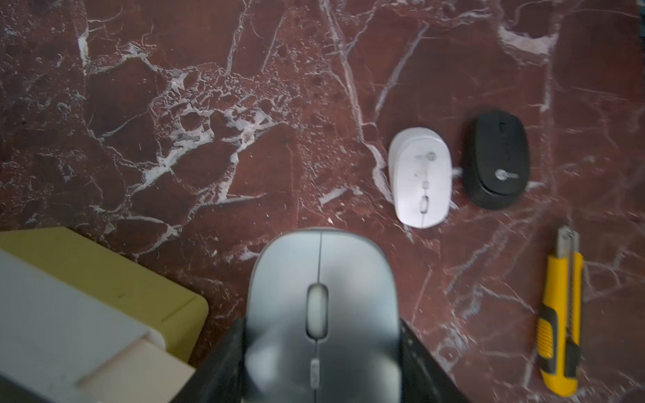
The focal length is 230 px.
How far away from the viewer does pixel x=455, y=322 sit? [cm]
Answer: 26.6 centimetres
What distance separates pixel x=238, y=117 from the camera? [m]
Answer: 0.267 metres
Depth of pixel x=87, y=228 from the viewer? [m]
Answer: 0.266 metres
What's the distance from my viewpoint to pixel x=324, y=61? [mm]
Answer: 268 millimetres
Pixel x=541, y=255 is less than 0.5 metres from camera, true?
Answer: Yes
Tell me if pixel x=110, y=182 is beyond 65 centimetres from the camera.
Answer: No
